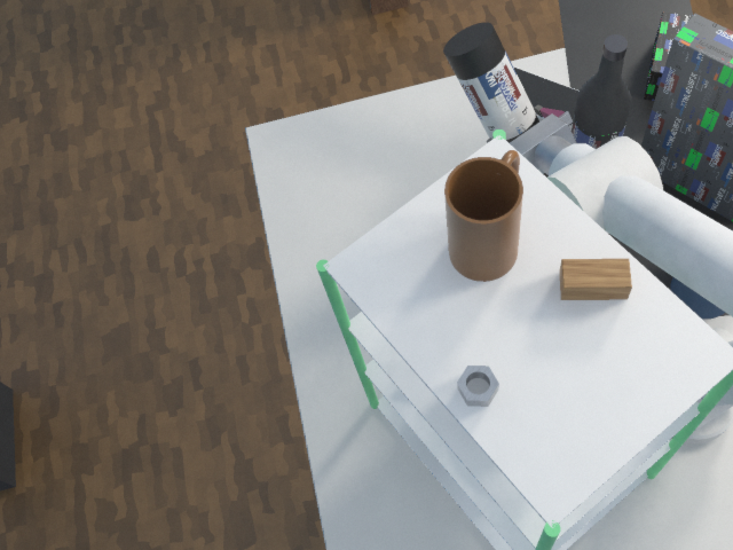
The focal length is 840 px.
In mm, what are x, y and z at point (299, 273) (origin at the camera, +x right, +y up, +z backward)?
(-106, 3, -1340)

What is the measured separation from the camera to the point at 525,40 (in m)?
2.636

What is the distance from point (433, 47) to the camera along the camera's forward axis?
2.668 m

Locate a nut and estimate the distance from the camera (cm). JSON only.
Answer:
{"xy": [478, 374], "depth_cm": 74.6}

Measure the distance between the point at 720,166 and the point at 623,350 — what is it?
22.95 inches

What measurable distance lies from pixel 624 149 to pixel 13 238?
2058 millimetres

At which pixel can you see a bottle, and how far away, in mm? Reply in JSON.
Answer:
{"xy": [604, 99], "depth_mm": 1154}

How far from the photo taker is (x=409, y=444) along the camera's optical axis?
46.91 inches

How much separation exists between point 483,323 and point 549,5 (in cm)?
216.9

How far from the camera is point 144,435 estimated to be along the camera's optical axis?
7.278 feet

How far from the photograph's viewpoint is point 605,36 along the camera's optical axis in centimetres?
147.1

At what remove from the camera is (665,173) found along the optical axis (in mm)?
1308

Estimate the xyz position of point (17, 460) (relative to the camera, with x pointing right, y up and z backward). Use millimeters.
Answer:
(-911, -484, -2232)

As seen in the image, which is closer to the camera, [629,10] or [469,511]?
[469,511]

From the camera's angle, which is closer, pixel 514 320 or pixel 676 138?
pixel 514 320

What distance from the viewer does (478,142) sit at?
1.407 meters

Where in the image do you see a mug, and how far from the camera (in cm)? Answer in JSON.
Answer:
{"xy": [485, 201], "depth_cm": 78.4}

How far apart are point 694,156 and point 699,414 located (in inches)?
19.73

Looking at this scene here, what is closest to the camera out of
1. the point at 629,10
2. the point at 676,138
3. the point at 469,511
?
the point at 469,511

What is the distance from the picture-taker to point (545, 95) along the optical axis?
142.1 centimetres
